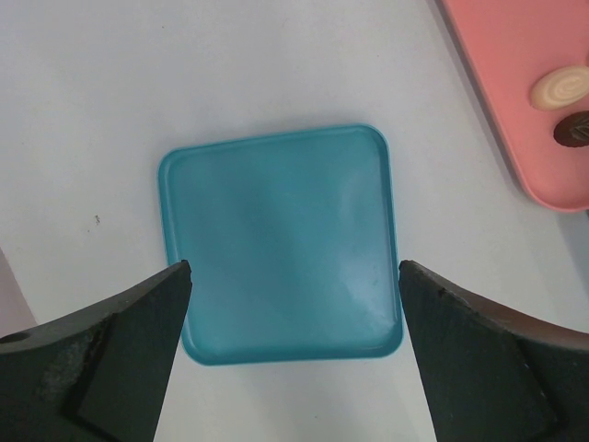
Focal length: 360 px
Input: Which side edge of the image, right or left, would the pink tray @ (516, 40) reach first if pushed sideways along the shortest route out?
Output: right
Input: A vertical line starts at the photo's centre and slides sideways. To reach a side edge without ever crossing the pink tray @ (516, 40), which way should it slide, left or right?
Output: left
